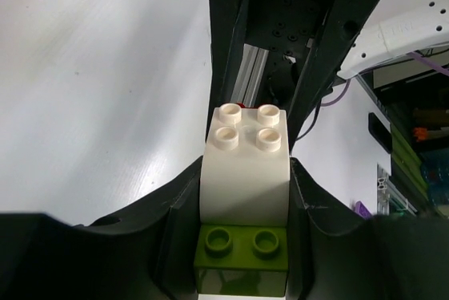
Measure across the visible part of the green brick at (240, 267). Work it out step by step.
True size ≈ 2.4 cm
Edge pixels: (240, 294), (242, 226)
Size in the image = √((242 − 240)² + (294 − 226)²) = 68 px
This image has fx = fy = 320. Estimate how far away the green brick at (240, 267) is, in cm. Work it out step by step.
Depth = focal length × true size / size in the image = 320 × 2.4 / 68 = 11.3 cm
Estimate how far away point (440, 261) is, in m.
0.03
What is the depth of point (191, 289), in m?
0.11
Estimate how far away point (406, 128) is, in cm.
394.3
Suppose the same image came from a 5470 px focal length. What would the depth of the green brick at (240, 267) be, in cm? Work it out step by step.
Depth = focal length × true size / size in the image = 5470 × 2.4 / 68 = 193.1 cm
